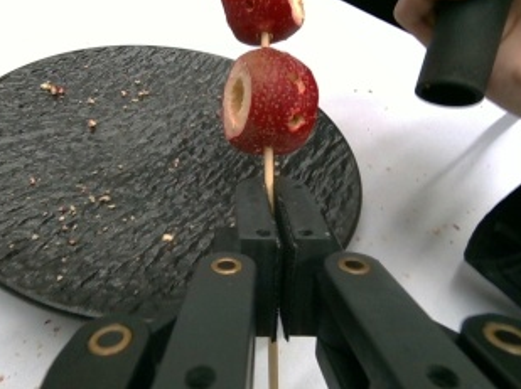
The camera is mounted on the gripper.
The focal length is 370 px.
[request] Tell me the distance from the camera to the cored red fruit @ 272,88. (Unit: inches)
[reply] 3.6 in
[request] Depth to the black round plate @ 80,211, please. (Unit: inches)
[reply] 6.4 in
[request] the cored red fruit @ 272,88 how wide
(Unit: inches)
[reply] 1.0 in
[request] Taking depth into account, what's the distance between the cored red fruit @ 272,88 and the black round plate @ 80,211, in inches?
[reply] 4.4 in
